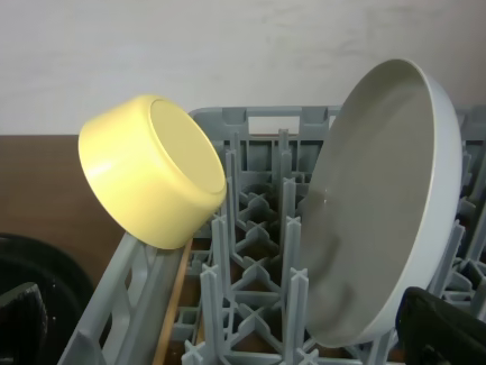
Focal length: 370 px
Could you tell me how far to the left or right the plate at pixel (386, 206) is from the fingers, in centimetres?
11.0 cm to the right.
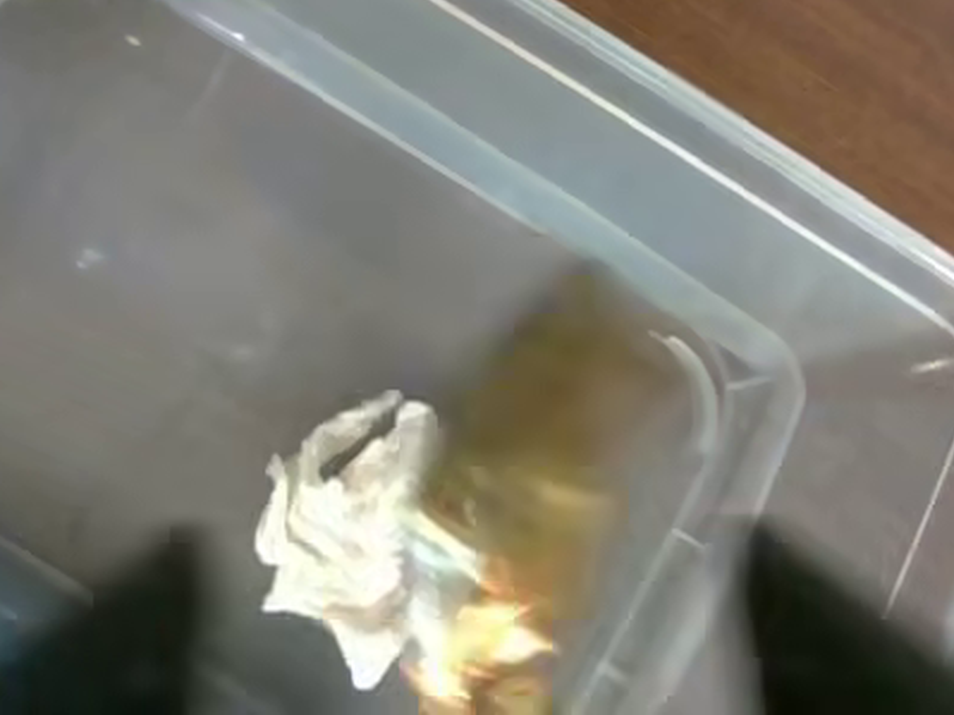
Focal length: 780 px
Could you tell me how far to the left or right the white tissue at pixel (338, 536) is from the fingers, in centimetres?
3.7 cm to the left.
